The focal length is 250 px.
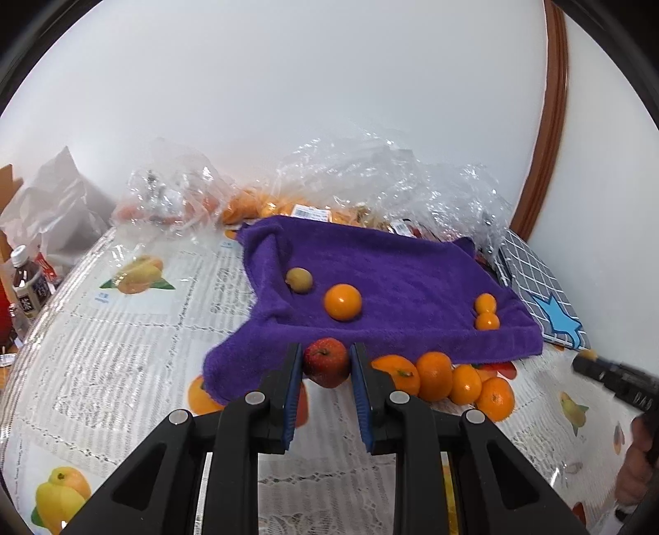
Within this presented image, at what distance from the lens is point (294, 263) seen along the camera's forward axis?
298 millimetres

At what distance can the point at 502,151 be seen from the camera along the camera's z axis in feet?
1.578

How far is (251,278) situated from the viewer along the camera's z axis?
0.250 metres

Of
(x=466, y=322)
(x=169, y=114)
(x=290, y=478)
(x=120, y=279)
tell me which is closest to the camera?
(x=290, y=478)

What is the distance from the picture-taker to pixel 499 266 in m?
0.394

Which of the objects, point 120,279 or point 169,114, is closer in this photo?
point 120,279

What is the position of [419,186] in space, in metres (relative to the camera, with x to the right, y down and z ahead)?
(0.178, -0.186, 0.430)

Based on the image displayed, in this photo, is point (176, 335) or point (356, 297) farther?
point (356, 297)

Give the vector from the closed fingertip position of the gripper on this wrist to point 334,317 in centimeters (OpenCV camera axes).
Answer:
(0.8, -0.6, 9.5)

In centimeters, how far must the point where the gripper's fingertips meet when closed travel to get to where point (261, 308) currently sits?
6.6

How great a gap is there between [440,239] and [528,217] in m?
0.446

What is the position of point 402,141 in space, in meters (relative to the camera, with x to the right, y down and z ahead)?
(0.158, -0.295, 0.444)

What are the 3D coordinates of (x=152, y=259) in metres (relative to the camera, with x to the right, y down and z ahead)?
(-0.199, -0.030, 0.242)

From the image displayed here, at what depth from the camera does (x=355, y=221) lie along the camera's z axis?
0.400m

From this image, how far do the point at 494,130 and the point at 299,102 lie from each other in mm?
489

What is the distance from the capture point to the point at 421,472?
45mm

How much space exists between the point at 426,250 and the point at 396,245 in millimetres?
58

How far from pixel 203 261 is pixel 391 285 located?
0.229 meters

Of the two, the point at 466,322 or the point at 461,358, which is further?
the point at 466,322

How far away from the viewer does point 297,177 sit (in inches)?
15.63

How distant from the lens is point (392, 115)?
410mm

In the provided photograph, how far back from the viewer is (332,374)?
0.110 metres

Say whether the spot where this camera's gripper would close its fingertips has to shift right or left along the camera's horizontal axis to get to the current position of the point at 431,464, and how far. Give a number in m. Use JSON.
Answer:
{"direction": "right", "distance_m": 0.026}

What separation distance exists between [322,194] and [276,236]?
17.0 centimetres

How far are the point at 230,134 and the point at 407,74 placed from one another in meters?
0.371

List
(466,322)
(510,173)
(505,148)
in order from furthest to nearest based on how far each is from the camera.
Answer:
(510,173) → (505,148) → (466,322)

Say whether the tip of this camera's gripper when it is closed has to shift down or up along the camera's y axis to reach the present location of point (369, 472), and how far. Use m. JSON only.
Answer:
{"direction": "down", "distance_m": 0.082}
